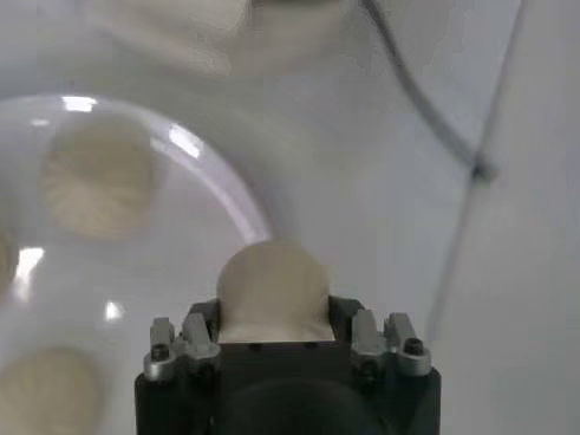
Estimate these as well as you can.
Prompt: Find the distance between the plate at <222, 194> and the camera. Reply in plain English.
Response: It's about 32.2 centimetres away.

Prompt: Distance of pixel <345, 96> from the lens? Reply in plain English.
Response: About 38.3 centimetres.

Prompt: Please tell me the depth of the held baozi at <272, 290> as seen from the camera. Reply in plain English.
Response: I'd estimate 22.1 centimetres.

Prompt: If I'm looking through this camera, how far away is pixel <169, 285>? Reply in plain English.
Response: Maybe 32.2 centimetres.

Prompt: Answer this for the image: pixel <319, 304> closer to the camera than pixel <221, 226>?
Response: yes

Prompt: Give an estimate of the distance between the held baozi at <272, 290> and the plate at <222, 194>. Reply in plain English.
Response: I get 12.7 centimetres.

